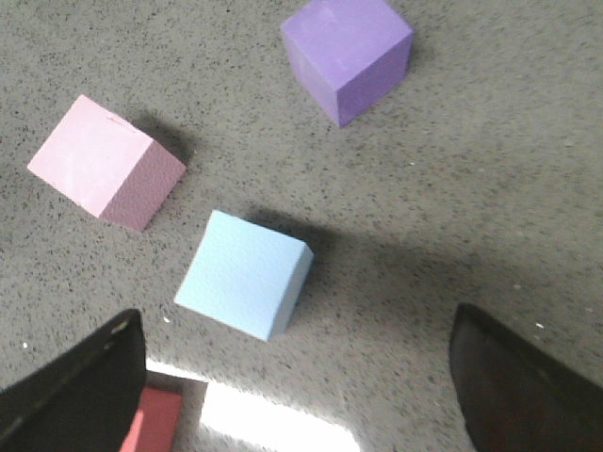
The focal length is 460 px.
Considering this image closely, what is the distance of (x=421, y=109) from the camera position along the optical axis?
13.31 inches

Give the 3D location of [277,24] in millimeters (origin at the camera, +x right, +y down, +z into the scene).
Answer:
(-17, -150, 366)

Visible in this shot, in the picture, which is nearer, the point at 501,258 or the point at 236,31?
the point at 501,258

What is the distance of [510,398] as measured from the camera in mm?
90

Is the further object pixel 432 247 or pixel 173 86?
pixel 173 86

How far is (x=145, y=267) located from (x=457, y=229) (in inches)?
8.74

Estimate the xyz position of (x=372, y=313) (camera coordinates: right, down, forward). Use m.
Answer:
(0.050, 0.066, 0.313)

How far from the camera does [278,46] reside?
0.362m

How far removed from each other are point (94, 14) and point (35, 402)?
391 millimetres

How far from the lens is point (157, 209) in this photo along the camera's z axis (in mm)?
344

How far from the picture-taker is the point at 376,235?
0.323 meters

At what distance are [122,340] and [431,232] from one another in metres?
0.254

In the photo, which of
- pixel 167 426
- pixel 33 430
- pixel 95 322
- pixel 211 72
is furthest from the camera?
pixel 211 72

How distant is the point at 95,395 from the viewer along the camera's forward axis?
3.55 inches

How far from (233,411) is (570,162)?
0.283 meters

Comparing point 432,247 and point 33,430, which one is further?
point 432,247

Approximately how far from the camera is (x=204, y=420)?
311 mm

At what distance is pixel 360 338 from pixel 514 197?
14.2 cm

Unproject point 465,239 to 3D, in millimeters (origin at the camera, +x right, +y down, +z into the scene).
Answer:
(113, 17, 316)

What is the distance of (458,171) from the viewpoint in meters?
0.326

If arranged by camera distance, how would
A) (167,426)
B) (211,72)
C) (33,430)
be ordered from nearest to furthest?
(33,430) → (167,426) → (211,72)

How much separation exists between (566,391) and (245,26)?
1.157ft

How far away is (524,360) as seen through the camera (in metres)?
0.087
